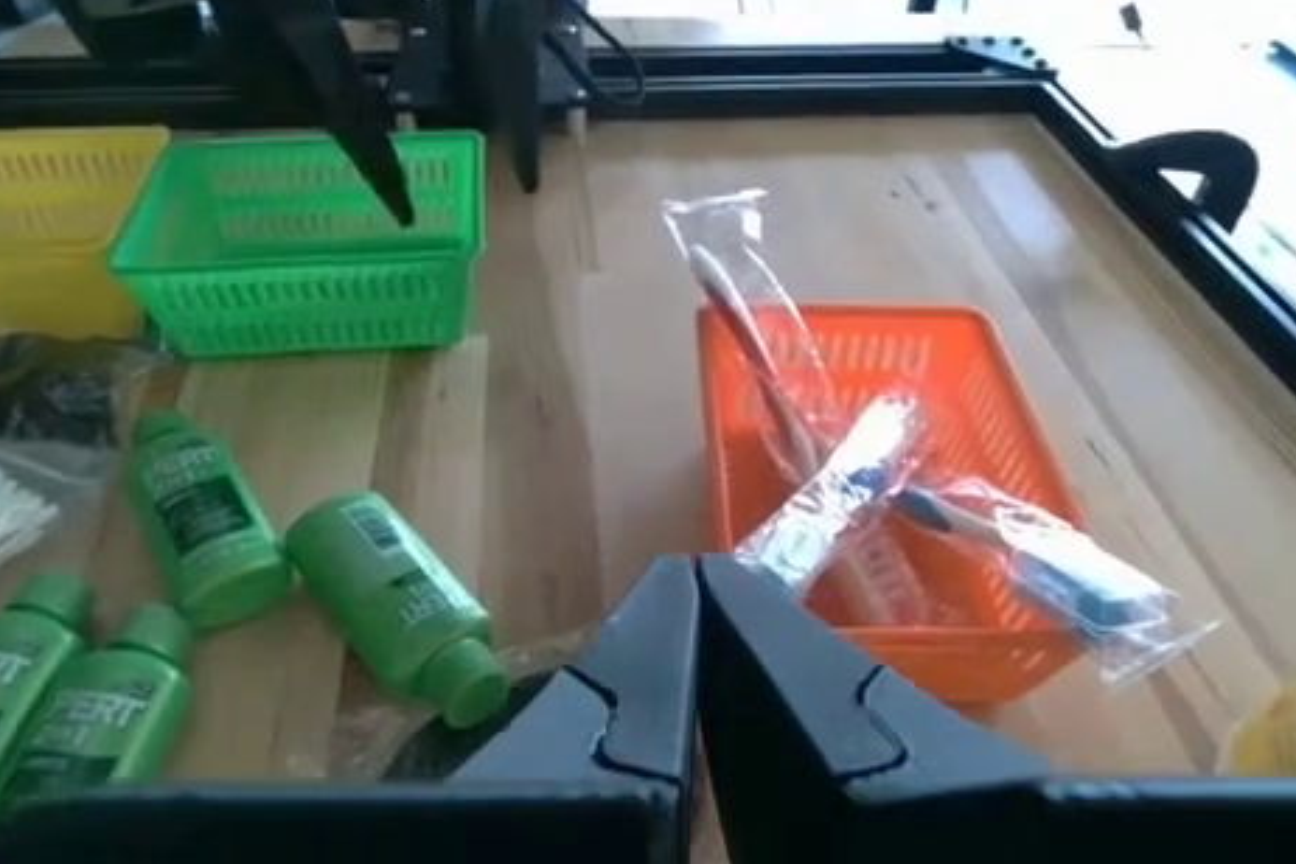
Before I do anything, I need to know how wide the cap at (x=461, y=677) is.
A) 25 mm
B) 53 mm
A) 25 mm
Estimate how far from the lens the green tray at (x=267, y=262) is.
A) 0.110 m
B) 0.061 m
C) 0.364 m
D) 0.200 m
C) 0.364 m
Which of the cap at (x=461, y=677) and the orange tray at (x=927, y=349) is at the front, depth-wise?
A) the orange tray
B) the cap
B) the cap
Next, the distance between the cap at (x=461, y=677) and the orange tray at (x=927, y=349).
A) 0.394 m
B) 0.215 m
B) 0.215 m
